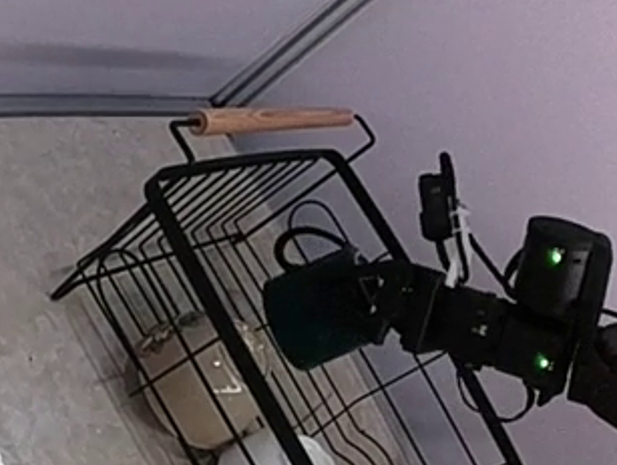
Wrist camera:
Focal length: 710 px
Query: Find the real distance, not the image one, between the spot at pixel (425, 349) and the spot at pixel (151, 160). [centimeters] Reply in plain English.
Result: Measured in 3D, the distance from the spot at pixel (425, 349) to the spot at pixel (151, 160) is 36cm.
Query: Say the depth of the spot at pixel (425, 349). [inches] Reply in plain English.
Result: The distance between the lens and the spot at pixel (425, 349) is 22in.
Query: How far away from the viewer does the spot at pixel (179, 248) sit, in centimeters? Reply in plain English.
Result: The spot at pixel (179, 248) sits 45cm from the camera.
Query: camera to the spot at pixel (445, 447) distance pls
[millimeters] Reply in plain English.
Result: The depth of the spot at pixel (445, 447) is 788mm.
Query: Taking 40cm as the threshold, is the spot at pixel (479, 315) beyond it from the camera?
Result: Yep
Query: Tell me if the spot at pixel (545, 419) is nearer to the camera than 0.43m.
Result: Nope
